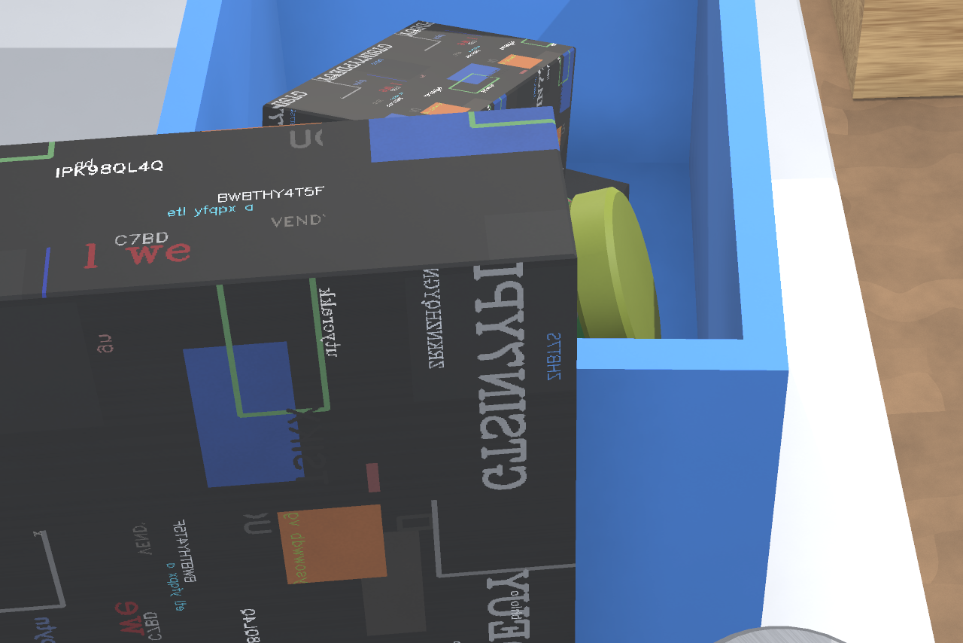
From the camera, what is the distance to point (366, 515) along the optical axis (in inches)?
21.35

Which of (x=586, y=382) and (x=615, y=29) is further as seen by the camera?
(x=615, y=29)

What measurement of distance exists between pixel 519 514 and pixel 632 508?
11.1 cm

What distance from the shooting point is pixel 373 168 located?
1.665ft

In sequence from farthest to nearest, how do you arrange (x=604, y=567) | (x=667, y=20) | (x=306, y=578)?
(x=667, y=20) → (x=604, y=567) → (x=306, y=578)

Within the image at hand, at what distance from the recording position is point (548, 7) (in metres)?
0.870

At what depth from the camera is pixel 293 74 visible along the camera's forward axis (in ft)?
2.954

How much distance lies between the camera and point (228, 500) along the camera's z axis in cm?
53.4

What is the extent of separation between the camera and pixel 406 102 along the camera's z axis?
0.715 metres

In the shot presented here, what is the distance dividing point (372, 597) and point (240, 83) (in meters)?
0.277

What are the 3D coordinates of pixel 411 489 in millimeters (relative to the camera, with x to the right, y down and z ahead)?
(-18, 43, 537)

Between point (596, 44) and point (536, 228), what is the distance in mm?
405

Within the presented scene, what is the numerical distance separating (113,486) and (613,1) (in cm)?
40.9

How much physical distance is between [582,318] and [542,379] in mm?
125

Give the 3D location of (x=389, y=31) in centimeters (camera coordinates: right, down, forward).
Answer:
(-3.9, -12.2, 88.2)

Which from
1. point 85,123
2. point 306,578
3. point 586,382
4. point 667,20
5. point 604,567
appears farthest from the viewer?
point 85,123

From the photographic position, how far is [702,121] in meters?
0.828

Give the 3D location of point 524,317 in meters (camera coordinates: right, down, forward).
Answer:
(0.010, -0.001, 0.496)

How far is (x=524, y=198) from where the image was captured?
49.8cm

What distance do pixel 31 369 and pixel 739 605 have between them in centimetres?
28.0

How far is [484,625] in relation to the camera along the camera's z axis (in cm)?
57.9

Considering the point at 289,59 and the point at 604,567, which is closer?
the point at 604,567
